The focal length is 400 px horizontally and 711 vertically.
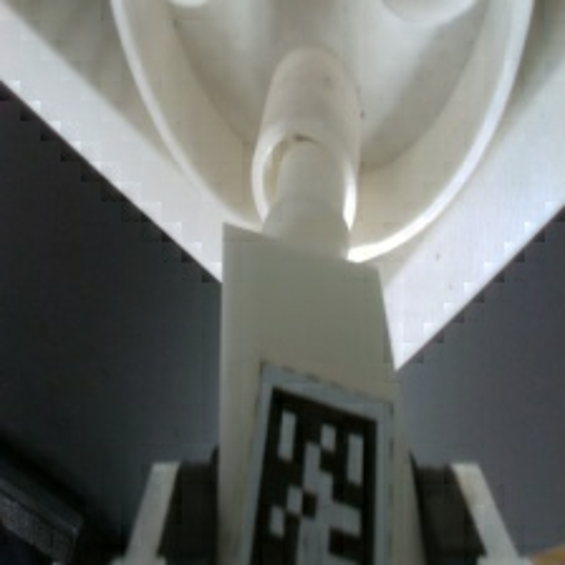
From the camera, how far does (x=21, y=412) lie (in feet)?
1.13

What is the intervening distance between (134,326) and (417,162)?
0.18 meters

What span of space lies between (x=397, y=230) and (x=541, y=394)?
0.11 m

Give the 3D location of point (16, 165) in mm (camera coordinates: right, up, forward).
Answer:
(-135, 32, 199)

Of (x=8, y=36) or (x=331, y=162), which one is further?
(x=8, y=36)

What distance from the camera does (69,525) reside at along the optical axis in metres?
0.42

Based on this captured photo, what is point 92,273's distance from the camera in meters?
0.23

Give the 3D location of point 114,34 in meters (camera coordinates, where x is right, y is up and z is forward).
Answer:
(-0.058, 0.046, 0.135)

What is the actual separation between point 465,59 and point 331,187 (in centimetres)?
4.7

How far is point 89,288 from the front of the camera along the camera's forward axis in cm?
23.3

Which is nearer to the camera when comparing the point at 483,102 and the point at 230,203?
the point at 483,102

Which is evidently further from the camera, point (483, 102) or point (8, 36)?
point (8, 36)

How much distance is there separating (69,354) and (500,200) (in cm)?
27.1

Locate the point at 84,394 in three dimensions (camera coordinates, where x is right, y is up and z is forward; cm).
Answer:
(-15.1, -4.9, 29.9)

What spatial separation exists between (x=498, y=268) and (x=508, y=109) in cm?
2.8

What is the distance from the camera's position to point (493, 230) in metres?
0.11

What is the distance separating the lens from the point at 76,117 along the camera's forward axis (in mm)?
131

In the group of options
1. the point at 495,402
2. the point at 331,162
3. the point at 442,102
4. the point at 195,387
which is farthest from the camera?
the point at 195,387

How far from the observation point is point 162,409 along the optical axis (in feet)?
0.92

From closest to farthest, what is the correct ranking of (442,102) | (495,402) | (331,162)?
(331,162) < (442,102) < (495,402)

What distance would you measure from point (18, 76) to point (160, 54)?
2.05 inches

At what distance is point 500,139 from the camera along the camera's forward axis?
98 millimetres

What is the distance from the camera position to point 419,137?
0.395ft
